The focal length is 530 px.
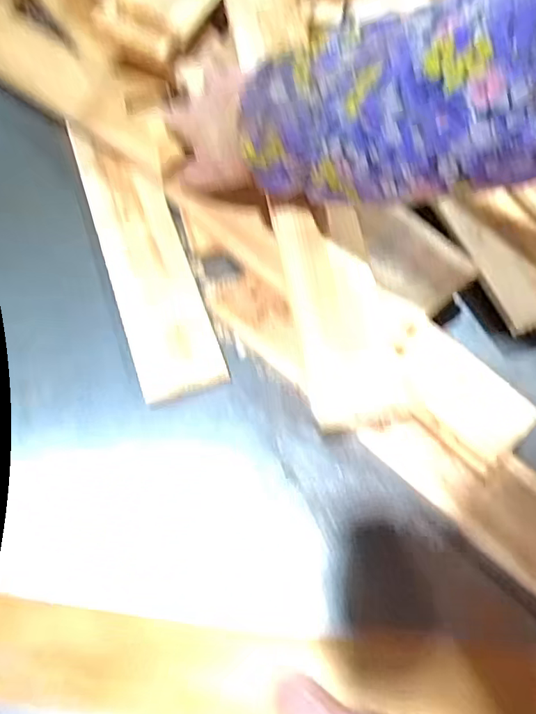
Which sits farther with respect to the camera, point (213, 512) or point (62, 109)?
point (62, 109)

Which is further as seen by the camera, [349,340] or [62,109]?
[62,109]

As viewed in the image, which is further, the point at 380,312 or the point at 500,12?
the point at 380,312

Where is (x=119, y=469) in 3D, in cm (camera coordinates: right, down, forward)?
(-14.1, 10.7, 50.6)

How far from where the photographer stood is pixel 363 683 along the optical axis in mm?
311

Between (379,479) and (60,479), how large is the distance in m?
0.292

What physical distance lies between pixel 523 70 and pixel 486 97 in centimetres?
2.2

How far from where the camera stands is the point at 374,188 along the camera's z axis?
380 mm

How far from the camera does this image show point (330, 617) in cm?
42.2

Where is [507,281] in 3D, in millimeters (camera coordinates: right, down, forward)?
(230, -72, 512)

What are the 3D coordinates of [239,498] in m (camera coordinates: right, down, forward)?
(-0.026, 0.129, 0.485)

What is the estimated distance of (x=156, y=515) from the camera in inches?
19.17

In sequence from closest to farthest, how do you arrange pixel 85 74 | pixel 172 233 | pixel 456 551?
pixel 456 551 < pixel 172 233 < pixel 85 74

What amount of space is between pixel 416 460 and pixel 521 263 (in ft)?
0.725

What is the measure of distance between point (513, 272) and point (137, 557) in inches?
17.10

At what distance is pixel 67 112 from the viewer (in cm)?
60.2

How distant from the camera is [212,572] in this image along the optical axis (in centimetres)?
45.5

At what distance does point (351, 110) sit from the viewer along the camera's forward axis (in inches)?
14.36

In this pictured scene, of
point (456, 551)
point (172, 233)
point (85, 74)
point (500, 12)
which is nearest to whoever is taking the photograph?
point (500, 12)

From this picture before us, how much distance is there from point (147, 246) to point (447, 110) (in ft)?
1.109

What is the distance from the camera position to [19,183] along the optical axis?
23.85 inches

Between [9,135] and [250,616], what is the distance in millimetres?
588

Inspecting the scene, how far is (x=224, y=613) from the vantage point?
0.433 m
